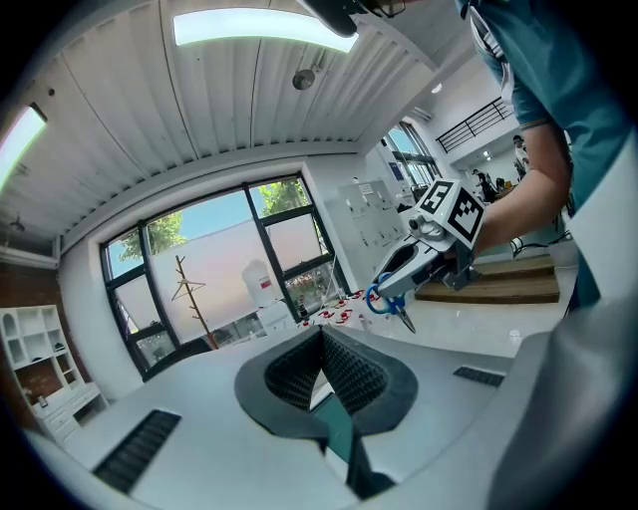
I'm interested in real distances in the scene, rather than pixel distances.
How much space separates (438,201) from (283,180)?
2873 mm

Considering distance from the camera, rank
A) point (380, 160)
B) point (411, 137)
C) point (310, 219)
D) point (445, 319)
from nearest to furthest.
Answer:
point (445, 319) < point (310, 219) < point (380, 160) < point (411, 137)

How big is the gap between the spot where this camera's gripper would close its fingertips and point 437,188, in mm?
244

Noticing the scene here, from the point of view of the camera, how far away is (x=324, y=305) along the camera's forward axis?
2366mm

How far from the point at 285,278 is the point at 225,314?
3.643 feet

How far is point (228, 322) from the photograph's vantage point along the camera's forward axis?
2018mm

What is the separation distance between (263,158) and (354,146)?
6.587ft

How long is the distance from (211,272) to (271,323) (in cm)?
131.7

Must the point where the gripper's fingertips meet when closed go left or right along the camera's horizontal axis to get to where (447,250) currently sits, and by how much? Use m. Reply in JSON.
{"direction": "right", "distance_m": 0.158}

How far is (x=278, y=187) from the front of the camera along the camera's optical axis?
8.431 feet

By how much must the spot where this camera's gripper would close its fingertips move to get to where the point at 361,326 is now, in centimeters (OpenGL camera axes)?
(51.5, -88.2, -165.8)

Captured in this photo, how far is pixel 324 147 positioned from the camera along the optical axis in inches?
100.28

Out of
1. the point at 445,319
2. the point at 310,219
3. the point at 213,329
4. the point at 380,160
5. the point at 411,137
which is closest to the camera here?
the point at 445,319

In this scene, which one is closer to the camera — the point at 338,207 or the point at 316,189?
the point at 338,207

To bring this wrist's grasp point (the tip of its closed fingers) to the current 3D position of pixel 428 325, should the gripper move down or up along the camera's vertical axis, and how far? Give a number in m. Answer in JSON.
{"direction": "down", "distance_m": 0.887}

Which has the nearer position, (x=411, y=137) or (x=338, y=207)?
(x=338, y=207)

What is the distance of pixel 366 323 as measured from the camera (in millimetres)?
1886

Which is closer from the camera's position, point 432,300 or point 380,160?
point 432,300

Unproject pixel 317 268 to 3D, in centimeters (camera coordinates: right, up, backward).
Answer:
(-4.7, -27.4, -261.6)

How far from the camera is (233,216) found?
7.338 feet

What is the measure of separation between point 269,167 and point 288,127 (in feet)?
2.356

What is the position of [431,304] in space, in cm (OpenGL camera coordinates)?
(169.6, -79.0, -193.6)

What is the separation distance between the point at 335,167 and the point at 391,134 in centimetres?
395.9

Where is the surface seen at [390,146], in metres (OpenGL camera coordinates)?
(2.366, 3.590, -4.206)

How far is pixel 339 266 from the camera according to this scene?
8.976ft

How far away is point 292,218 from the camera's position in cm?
258.7

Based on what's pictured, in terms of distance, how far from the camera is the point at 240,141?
5.878 feet
